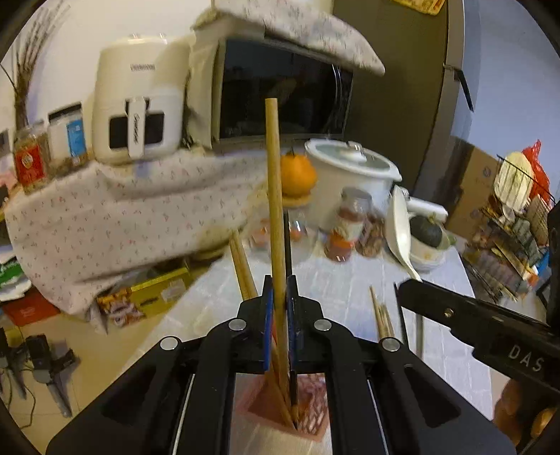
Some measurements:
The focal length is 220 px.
What's the distance from my viewpoint to point [371, 213]? Don't use digits.
Forty-two centimetres
What's the distance from my viewpoint to point [215, 336]? Don't use digits.
Seven centimetres
What's the distance from my viewpoint to point [203, 216]? Don't use digits.
Fifty-five centimetres
What's the distance from my viewpoint to point [458, 309]? Don't use digits.
Eight centimetres
What's the distance from my viewpoint to point [292, 210]? Don't use digits.
Thirty-eight centimetres
What's the distance from my viewpoint to point [450, 338]? Don't use digits.
Twenty-eight centimetres
Based on this photo, what's the distance between point [450, 338] and point [292, 210]? Don't use digits.
Forty centimetres
